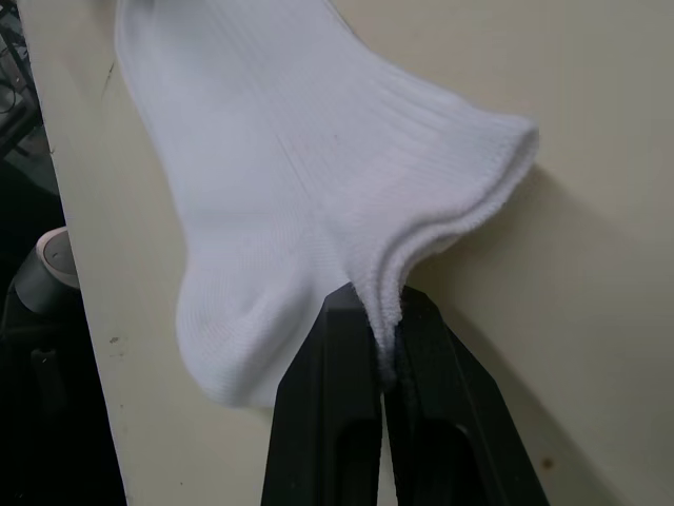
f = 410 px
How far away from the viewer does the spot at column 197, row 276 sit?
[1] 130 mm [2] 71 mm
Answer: [1]
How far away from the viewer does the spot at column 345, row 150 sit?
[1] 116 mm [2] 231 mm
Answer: [1]
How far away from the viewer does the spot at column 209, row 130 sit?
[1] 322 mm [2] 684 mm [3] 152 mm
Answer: [3]
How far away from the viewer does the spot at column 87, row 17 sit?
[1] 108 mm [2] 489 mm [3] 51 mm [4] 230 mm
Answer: [4]
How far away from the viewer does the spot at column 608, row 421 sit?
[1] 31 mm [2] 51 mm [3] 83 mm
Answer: [3]
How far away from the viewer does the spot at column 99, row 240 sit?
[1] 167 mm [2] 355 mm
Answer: [1]
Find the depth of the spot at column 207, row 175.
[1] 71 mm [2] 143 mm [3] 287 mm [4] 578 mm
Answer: [2]
